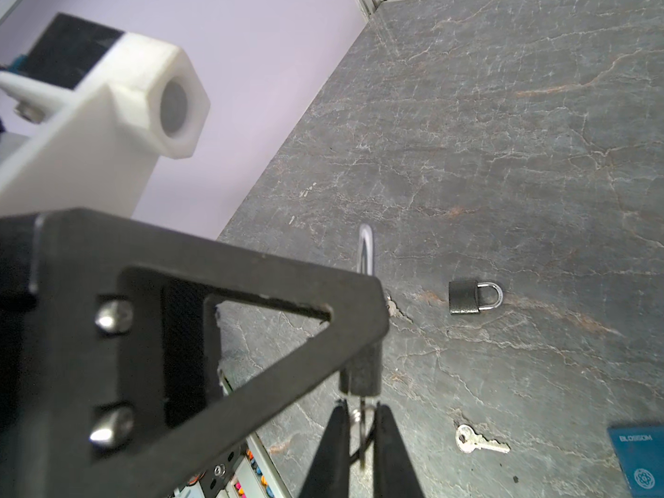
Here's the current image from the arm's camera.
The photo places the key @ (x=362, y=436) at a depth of 3.1 inches.
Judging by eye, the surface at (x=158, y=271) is 3.1 inches from the camera.
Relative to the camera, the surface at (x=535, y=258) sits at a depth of 11.4 inches.
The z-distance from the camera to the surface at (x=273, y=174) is 24.7 inches.
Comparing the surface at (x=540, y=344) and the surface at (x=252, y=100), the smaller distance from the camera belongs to the surface at (x=540, y=344).
